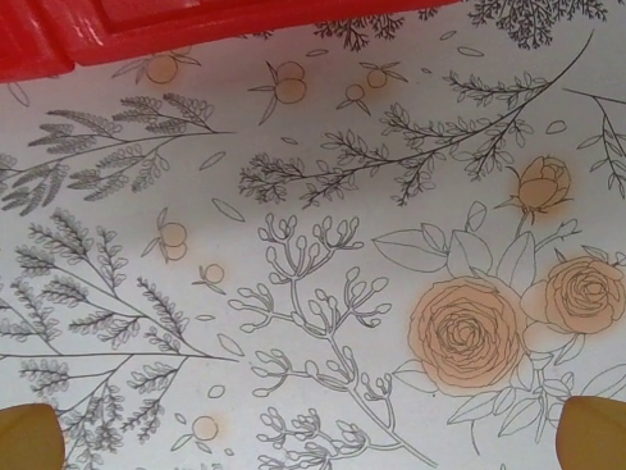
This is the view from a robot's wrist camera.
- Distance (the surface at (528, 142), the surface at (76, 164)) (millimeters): 161
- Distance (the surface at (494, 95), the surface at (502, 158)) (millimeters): 22
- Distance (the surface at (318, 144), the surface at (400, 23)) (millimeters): 51
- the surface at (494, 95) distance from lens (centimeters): 17.2
